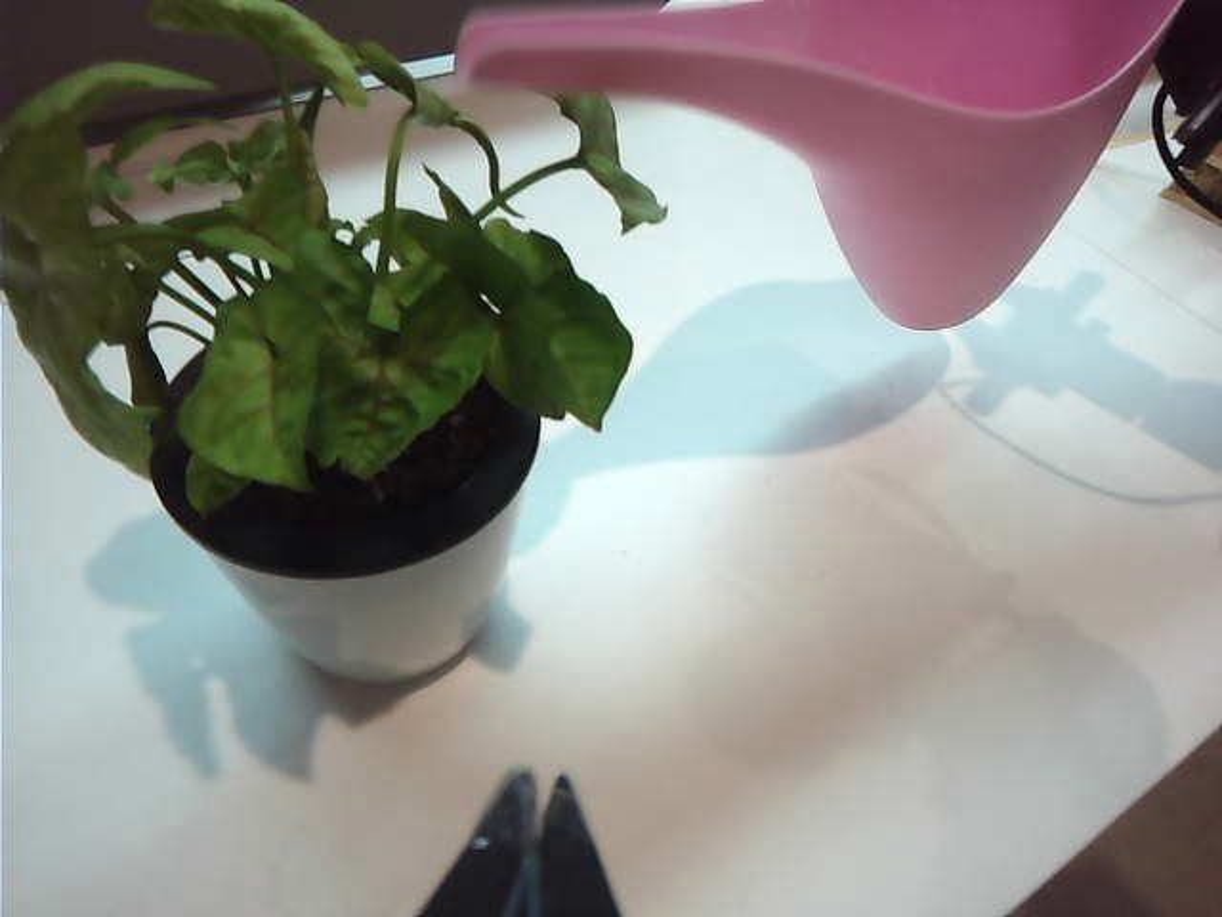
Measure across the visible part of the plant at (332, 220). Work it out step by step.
Actual span ≈ 11.3 cm
Opposite edges: (332, 39), (332, 467)
Span in pixels = 467 − 39 = 428 px
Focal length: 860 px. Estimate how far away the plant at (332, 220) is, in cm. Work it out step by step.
Depth = focal length × actual span / span in pixels = 860 × 11.3 / 428 = 22.7 cm
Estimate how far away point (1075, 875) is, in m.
0.35
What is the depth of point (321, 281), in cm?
22.4
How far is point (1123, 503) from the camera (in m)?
0.49
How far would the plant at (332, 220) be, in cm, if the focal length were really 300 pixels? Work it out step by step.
Depth = focal length × actual span / span in pixels = 300 × 11.3 / 428 = 7.9 cm
